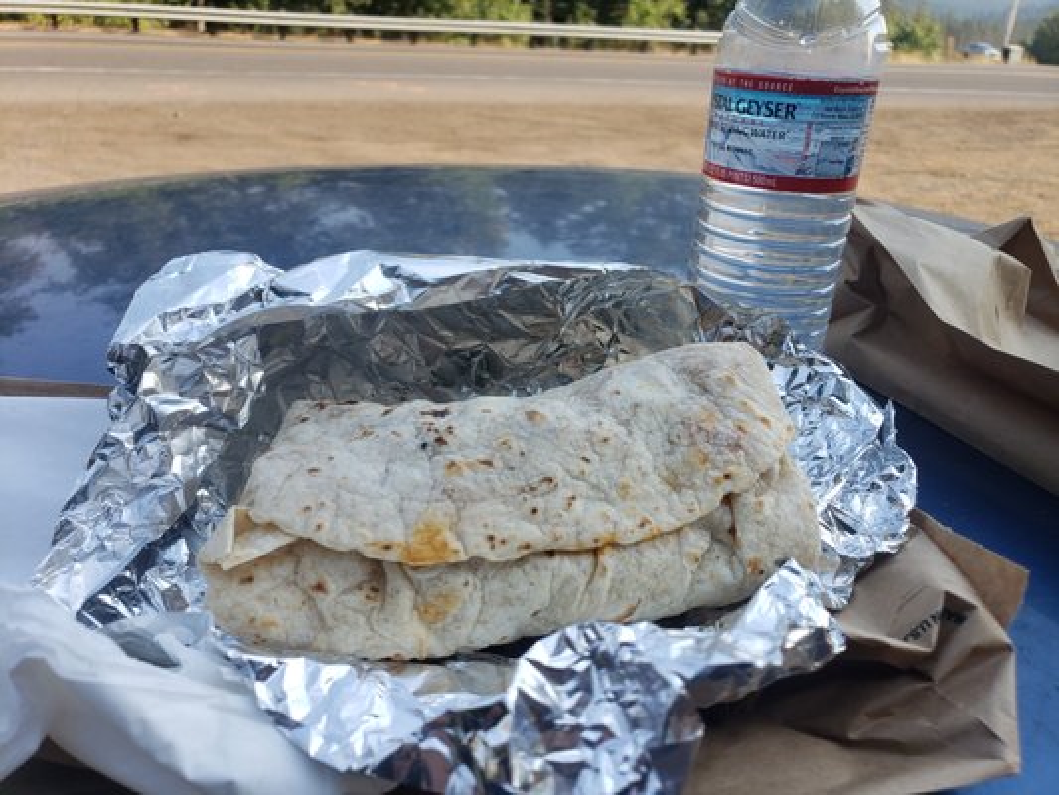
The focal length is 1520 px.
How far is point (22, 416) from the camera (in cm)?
57.4
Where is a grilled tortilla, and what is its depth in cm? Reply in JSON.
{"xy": [515, 511], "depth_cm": 48.0}
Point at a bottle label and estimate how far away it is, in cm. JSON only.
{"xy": [787, 132], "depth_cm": 58.6}
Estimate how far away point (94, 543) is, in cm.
51.7
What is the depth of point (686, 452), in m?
0.504
